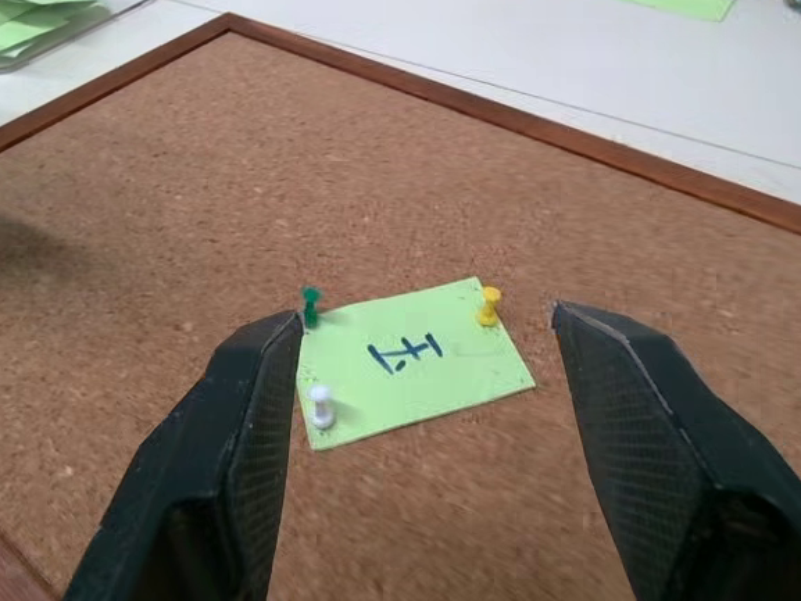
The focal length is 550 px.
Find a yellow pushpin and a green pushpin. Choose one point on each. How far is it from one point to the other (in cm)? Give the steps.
Yellow pushpin: pixel (489, 303), depth ≈ 19.3 cm
Green pushpin: pixel (310, 303), depth ≈ 19.2 cm
Offset in the image plane ≈ 6.3 cm
Depth offset = 19.3 - 19.2 = 0.1 cm
Total distance = √(offset in the image plane² + depth offset²) = √(6.3² + 0.1²) = 6.3 cm
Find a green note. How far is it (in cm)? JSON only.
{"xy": [410, 357], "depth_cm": 18.8}
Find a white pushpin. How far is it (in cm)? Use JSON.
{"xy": [321, 405], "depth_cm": 16.8}
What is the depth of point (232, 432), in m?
0.065
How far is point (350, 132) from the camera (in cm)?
27.8
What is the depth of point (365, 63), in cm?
32.5
